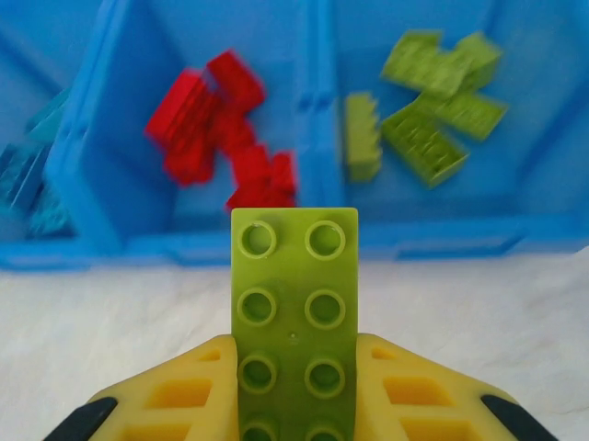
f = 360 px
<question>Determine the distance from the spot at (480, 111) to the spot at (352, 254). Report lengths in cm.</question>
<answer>26.2 cm</answer>
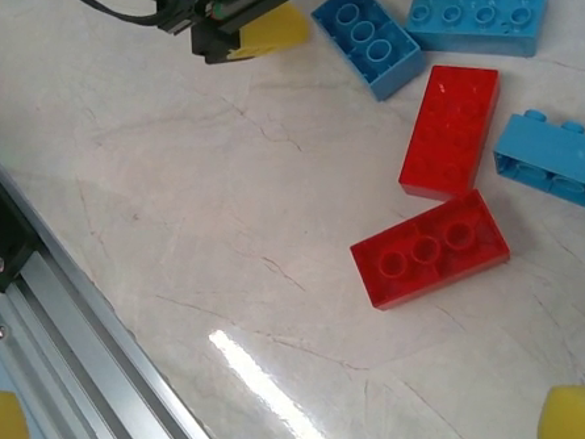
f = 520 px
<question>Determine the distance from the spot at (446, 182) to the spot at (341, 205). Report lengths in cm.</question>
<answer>6.0 cm</answer>
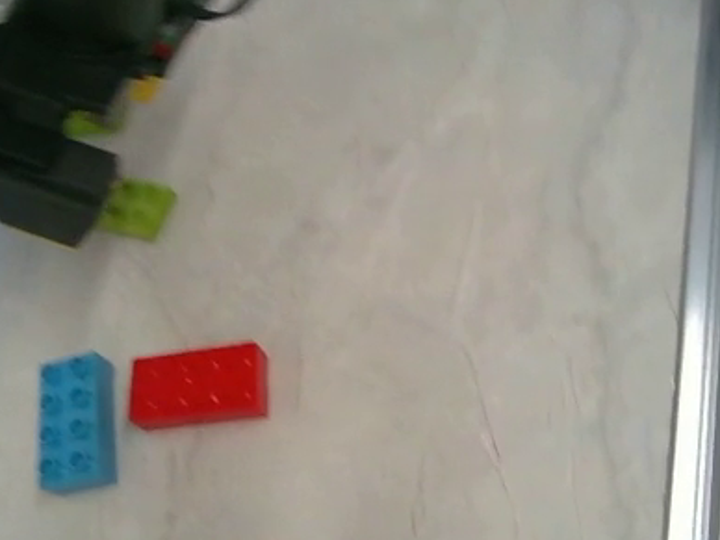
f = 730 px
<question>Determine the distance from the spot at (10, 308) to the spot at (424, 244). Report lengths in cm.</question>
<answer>23.2 cm</answer>
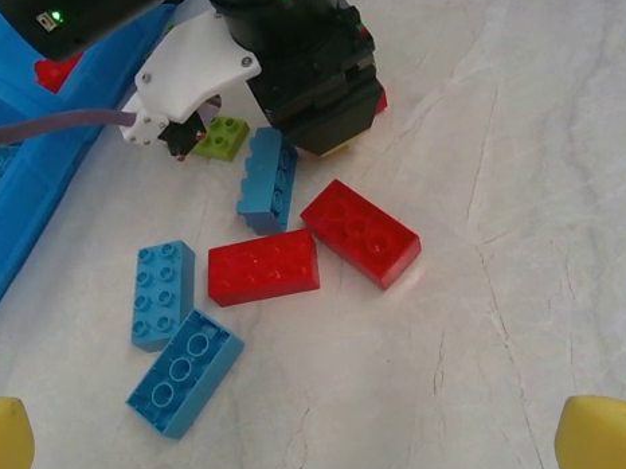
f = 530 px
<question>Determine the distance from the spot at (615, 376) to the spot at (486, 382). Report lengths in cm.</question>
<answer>5.7 cm</answer>
